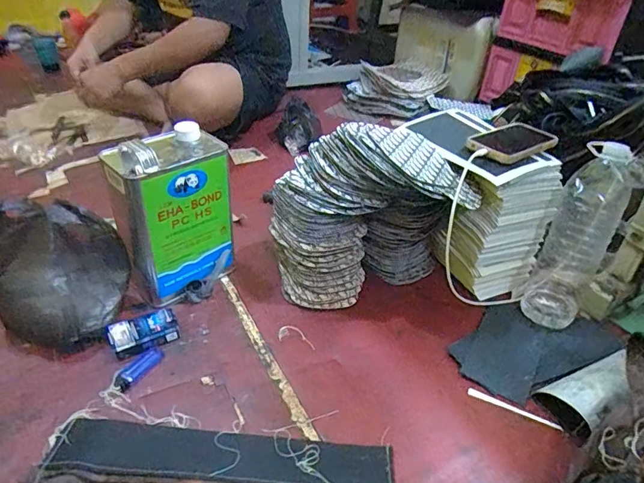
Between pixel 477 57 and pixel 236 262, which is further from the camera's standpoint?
pixel 477 57

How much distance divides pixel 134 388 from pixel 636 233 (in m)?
0.819

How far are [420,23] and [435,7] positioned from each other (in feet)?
0.231

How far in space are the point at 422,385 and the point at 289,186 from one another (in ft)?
1.227

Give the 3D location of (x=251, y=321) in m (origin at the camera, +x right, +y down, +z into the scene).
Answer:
(-0.117, 0.133, 0.773)

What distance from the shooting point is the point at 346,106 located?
1646 millimetres

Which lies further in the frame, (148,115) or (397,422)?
(148,115)

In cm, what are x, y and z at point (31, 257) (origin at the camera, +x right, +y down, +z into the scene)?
(-42.0, 2.3, 67.4)

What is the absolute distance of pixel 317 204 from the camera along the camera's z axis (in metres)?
0.733

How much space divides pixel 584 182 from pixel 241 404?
599 millimetres

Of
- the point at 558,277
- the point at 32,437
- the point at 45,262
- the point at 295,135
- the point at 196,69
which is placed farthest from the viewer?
the point at 295,135

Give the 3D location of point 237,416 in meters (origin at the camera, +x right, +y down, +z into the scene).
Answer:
(-0.113, 0.233, 0.622)

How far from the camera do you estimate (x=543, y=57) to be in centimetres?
142.7

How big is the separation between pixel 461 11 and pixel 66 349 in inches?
60.23

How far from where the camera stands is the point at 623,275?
2.617 feet

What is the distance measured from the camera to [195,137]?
2.483 ft

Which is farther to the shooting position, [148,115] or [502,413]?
[148,115]

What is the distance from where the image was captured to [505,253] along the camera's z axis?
80.7 centimetres

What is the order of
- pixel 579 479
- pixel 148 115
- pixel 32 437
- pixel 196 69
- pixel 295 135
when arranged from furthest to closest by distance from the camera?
pixel 148 115
pixel 295 135
pixel 196 69
pixel 32 437
pixel 579 479

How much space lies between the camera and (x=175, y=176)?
688 mm

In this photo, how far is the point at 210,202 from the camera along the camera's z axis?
29.86 inches

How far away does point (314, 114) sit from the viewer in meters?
1.343

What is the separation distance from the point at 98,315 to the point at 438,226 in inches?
22.72
